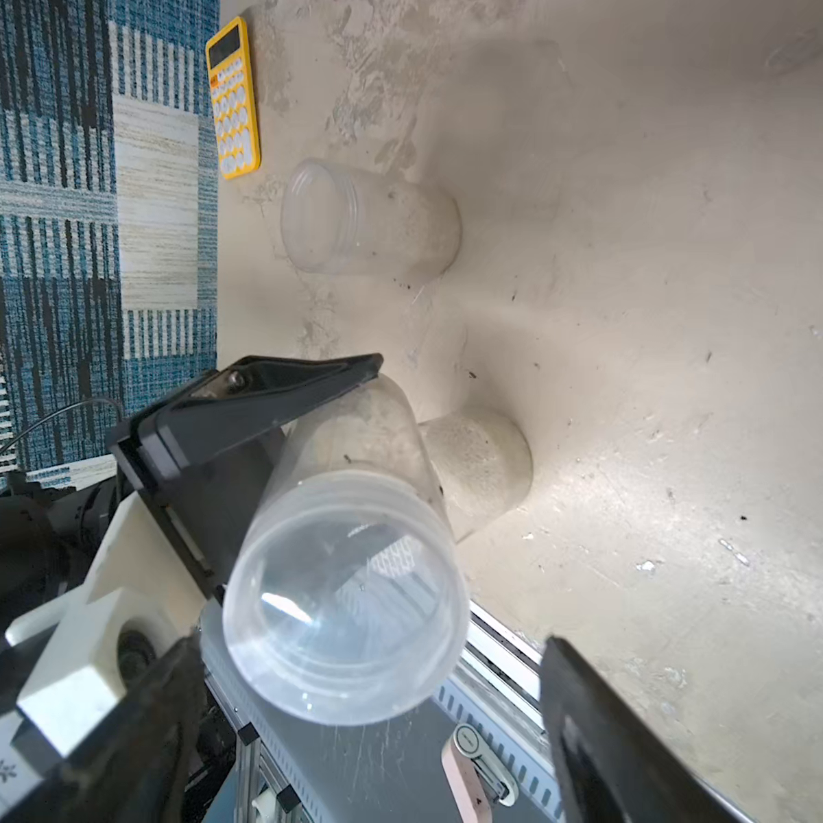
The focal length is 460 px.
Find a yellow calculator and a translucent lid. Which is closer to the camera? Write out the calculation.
Yellow calculator: at (226, 46), depth ~ 52.2 cm
Translucent lid: at (346, 649), depth ~ 10.4 cm
Depths: 10.4 < 52.2
Closer: translucent lid
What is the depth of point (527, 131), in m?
0.31
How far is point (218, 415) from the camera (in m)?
0.17
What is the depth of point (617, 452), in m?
0.30
